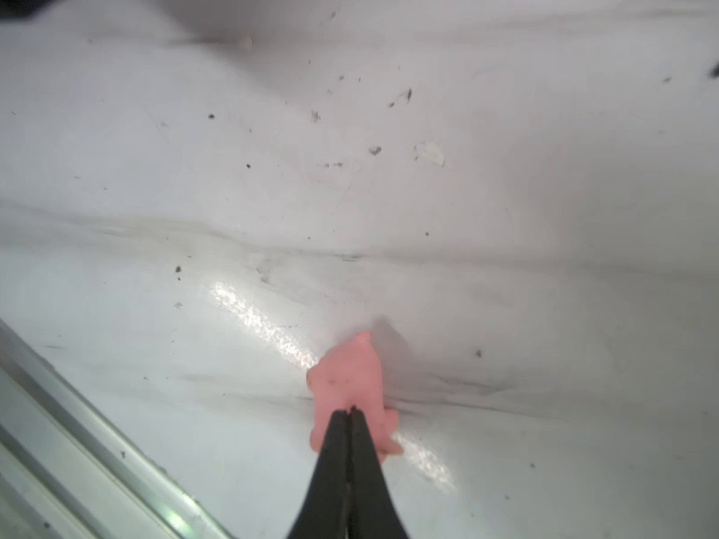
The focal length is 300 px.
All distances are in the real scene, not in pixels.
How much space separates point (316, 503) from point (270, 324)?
8.0 centimetres

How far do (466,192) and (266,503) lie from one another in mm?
152

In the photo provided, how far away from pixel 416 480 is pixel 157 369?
0.407 ft

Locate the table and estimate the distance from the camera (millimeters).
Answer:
(531, 233), 123 millimeters

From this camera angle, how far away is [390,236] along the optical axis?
0.127 meters

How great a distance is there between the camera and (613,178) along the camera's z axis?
0.119m

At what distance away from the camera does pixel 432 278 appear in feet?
0.415

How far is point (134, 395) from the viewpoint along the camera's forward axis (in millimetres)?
140

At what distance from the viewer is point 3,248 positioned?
0.142 metres

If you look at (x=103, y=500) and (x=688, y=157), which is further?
(x=103, y=500)

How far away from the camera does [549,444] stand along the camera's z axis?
12.6 centimetres

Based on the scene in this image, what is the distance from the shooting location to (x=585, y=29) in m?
0.118

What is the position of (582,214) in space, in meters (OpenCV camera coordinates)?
(0.086, -0.021, 0.121)

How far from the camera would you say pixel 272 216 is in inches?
5.14

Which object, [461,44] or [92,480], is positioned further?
[92,480]

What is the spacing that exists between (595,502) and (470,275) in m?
0.094

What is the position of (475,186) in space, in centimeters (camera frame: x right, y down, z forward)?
(4.7, -3.2, 12.3)

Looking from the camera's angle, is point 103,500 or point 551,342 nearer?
point 551,342
